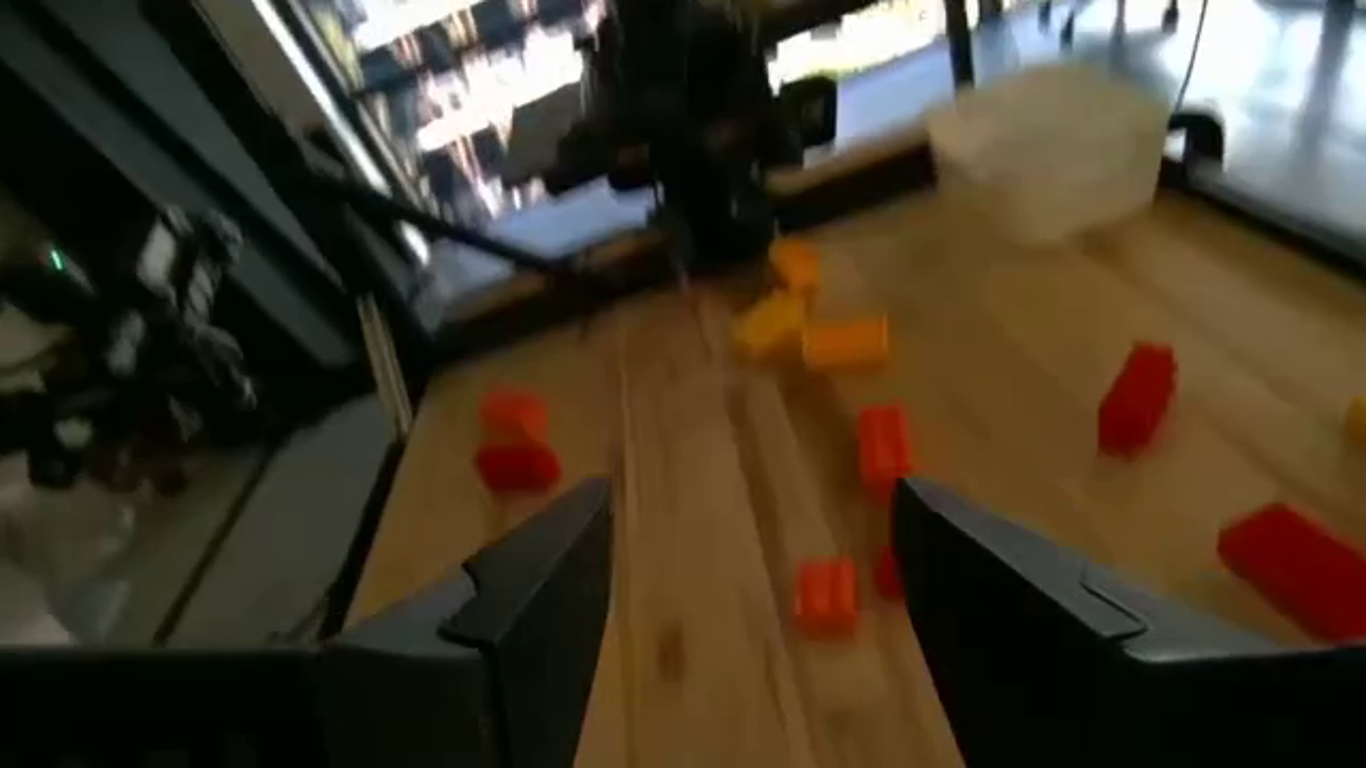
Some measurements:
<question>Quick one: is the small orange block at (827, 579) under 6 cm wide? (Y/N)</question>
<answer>Y</answer>
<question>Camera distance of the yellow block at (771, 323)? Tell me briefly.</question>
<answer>The z-distance from the camera to the yellow block at (771, 323) is 59.1 cm.</answer>
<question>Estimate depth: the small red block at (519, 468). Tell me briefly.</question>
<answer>From the viewpoint of this photo, the small red block at (519, 468) is 54.1 cm away.</answer>
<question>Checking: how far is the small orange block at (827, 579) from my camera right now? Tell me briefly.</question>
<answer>The small orange block at (827, 579) appears at a camera distance of 38.0 cm.</answer>
